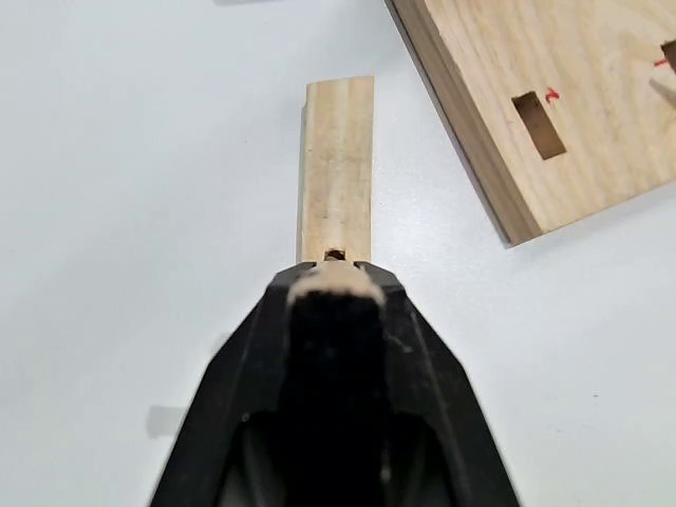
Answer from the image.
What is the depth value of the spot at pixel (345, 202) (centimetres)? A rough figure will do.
13 centimetres
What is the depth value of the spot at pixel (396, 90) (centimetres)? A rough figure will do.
19 centimetres
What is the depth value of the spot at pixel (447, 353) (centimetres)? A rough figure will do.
7 centimetres
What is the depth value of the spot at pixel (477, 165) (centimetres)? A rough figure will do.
18 centimetres
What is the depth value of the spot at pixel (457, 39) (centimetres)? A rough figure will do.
17 centimetres
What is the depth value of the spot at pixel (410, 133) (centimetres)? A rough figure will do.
19 centimetres
